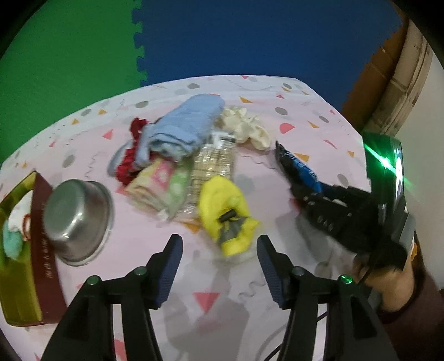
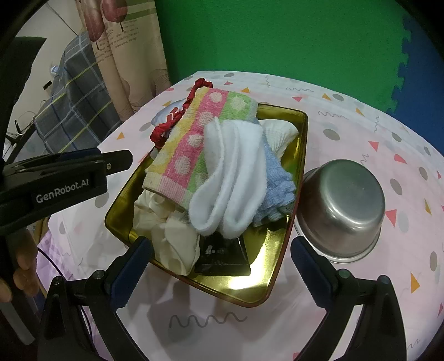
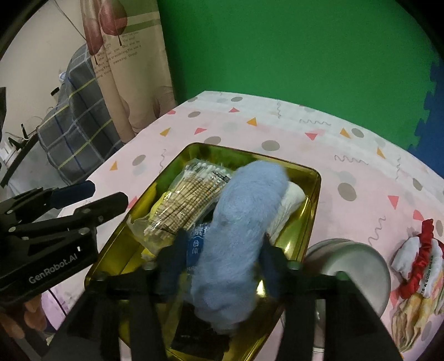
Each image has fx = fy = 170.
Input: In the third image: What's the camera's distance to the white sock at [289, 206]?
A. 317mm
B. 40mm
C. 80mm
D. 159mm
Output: D. 159mm
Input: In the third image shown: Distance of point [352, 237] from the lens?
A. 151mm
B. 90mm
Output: A. 151mm
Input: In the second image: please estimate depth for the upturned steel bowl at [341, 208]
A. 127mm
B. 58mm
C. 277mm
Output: A. 127mm
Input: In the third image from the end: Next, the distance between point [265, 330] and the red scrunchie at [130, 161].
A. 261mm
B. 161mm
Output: A. 261mm
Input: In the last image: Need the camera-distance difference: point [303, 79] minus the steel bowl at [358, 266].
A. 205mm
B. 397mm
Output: A. 205mm
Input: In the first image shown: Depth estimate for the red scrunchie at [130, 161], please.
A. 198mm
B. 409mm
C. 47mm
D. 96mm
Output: A. 198mm
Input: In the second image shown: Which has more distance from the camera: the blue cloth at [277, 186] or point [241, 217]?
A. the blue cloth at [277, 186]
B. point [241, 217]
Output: A. the blue cloth at [277, 186]
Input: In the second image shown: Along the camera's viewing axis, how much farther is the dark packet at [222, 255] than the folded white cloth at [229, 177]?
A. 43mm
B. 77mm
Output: A. 43mm
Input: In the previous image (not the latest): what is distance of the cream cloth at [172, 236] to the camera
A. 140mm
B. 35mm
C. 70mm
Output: A. 140mm
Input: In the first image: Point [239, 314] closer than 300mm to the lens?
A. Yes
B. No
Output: A. Yes
